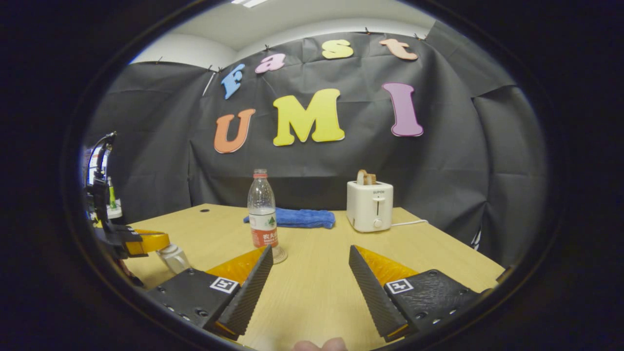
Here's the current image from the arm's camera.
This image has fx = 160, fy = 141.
Question: what is distance of the surface at column 284, row 170 to the camera
[centimetres]
Answer: 69

Question: Report the point-to-point distance between the surface at column 284, row 170 and the surface at column 223, row 172. [centimetres]
Answer: 41

Question: The surface at column 420, row 225 is less than 70 centimeters from camera, true?
Answer: Yes.

Question: How far does the camera sit from the surface at column 223, row 172 in centimetres?
Answer: 80

Question: Quick sanity check: the surface at column 266, row 243 more than 20 centimeters out from the camera?
Answer: Yes.

Question: Looking at this photo, would you say the surface at column 339, row 274 is nearer to the camera than the surface at column 333, row 110?
Answer: Yes.

